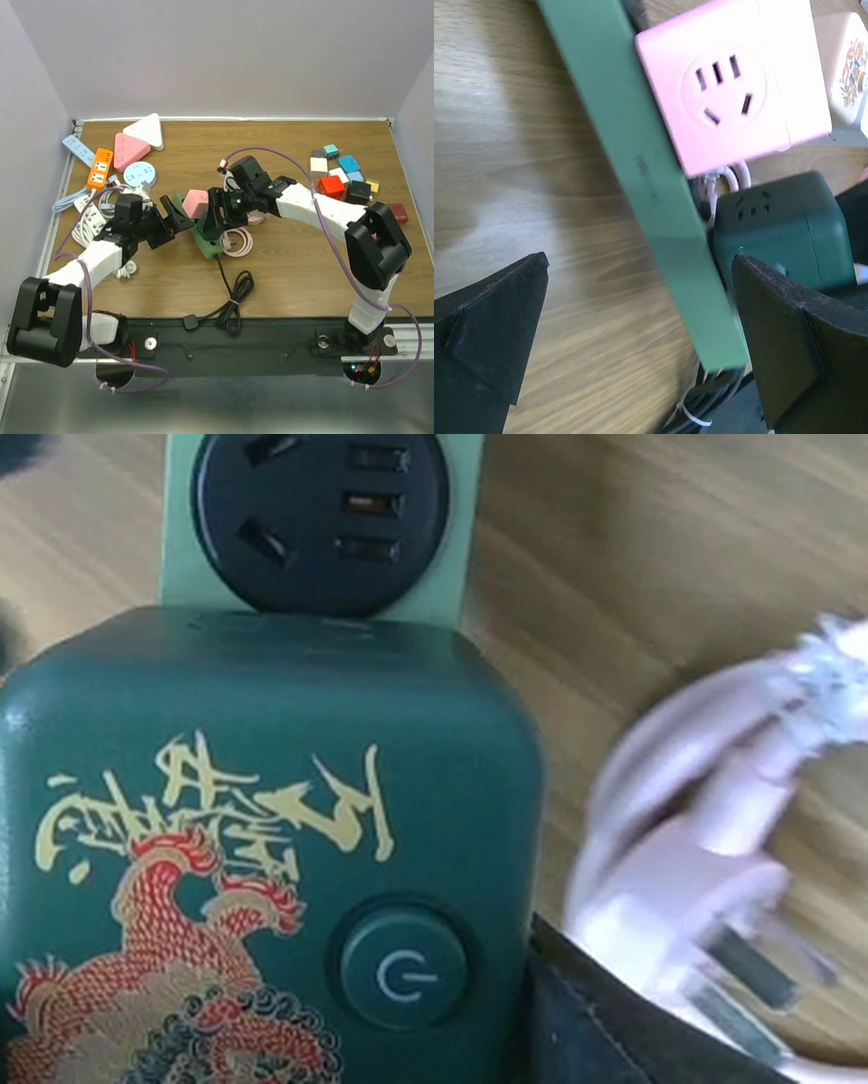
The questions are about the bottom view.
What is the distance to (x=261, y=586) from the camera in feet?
0.514

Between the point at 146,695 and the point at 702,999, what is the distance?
132 mm

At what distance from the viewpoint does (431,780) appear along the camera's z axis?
10.6 cm

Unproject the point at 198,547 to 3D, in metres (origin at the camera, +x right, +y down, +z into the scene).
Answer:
(-0.034, -0.031, 0.158)

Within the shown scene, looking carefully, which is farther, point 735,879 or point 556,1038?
point 735,879

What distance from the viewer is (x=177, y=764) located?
0.104 meters

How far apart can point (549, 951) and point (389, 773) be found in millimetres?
32

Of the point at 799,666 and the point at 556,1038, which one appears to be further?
the point at 799,666

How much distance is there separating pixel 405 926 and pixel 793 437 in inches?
4.55

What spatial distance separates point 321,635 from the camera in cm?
13.2

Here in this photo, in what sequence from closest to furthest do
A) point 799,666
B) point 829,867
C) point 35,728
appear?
point 35,728 < point 799,666 < point 829,867

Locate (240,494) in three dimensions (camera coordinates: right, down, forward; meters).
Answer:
(-0.027, -0.037, 0.153)

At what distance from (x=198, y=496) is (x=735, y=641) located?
0.095m

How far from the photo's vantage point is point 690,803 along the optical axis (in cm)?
19.3

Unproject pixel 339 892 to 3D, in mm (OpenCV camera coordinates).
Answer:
(-9, 13, 107)

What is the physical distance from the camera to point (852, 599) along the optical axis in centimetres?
18.3

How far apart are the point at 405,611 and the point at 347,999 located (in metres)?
0.071

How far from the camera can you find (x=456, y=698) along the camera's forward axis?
0.107 m

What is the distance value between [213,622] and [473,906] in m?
0.055

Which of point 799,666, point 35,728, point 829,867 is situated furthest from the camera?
point 829,867

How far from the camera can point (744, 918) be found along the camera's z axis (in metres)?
0.194

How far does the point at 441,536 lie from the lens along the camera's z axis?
158 mm

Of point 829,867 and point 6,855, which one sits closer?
point 6,855
